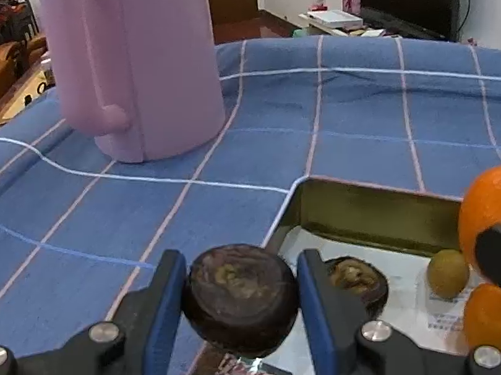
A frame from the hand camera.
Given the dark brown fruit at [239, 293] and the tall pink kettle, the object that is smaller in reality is the dark brown fruit.
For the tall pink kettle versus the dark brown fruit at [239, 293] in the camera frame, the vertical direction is up.
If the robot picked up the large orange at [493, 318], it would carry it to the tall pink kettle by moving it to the left in the frame.
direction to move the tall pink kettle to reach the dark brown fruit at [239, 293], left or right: right
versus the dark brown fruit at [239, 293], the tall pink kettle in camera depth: farther
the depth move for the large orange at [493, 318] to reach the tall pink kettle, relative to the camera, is farther
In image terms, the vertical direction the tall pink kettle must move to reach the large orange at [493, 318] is down.
